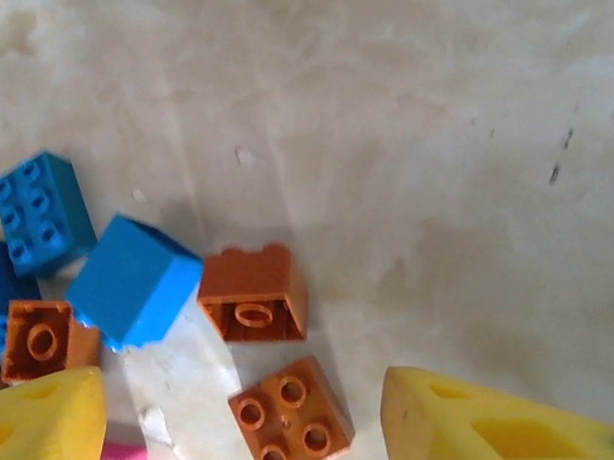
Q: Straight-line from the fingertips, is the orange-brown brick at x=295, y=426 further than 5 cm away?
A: yep
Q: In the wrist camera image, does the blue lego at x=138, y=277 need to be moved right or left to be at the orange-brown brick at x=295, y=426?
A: right
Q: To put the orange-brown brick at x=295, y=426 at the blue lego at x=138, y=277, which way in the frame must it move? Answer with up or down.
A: up
